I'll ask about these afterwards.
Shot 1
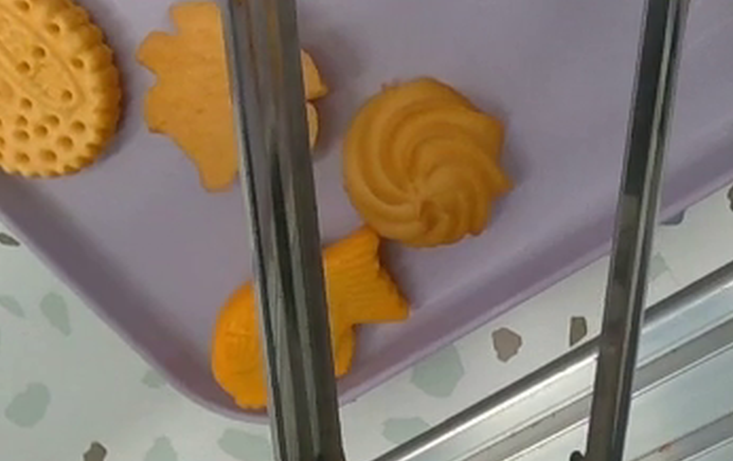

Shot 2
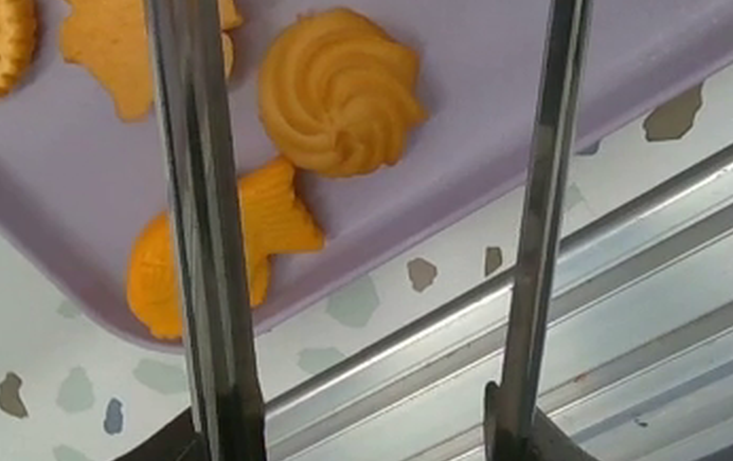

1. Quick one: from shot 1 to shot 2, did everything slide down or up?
Up
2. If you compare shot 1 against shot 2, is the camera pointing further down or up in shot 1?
Up
